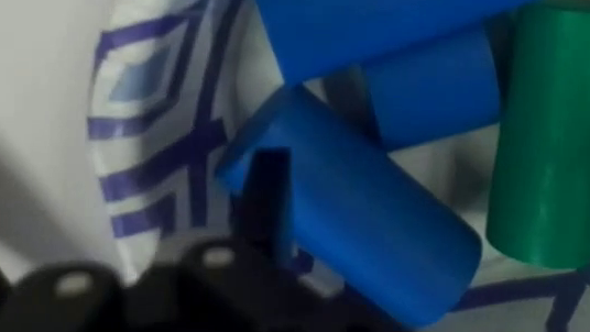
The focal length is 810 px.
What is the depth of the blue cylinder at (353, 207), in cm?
18.6
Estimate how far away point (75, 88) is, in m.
0.196
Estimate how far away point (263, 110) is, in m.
0.189
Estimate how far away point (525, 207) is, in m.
0.191
